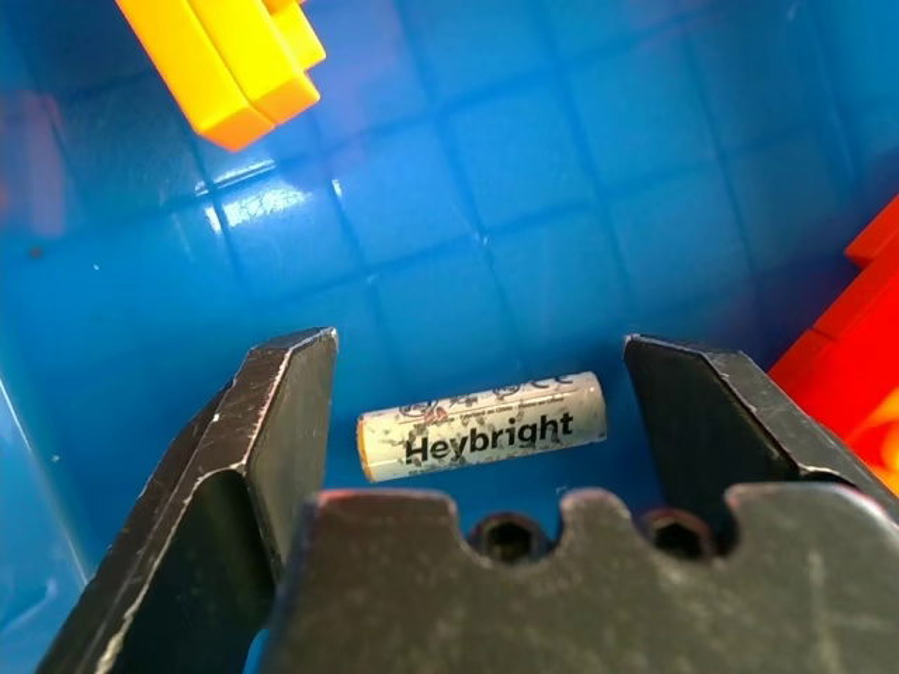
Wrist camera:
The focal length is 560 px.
Let me know the length of the battery. I need it in metres.
0.046 m

How wide is the battery, so I know how far to open the claw in metres?
0.012 m

For this image, determine the depth of the battery. I need it in metres.
0.102 m

depth from camera for the large shallow bright-blue plastic bin
I need it in metres.
0.106 m

Find the real distance, not the image one, between the battery located at (544, 414) and the large shallow bright-blue plastic bin located at (520, 183). I need it in metres.
0.044 m

